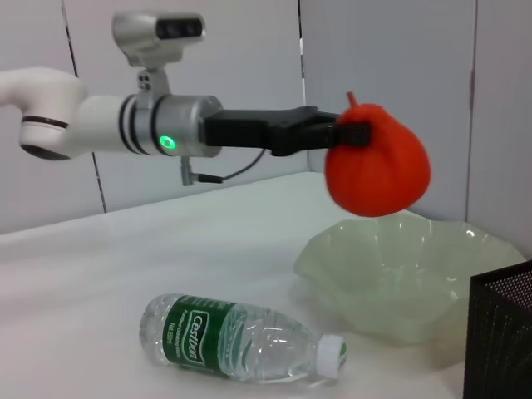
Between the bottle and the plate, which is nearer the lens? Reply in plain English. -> It's the bottle.
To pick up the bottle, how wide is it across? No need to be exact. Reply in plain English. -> roughly 6 cm
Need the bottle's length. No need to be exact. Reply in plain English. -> That's around 18 cm.
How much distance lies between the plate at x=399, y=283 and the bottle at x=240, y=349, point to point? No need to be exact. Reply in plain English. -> About 23 cm, straight-line.
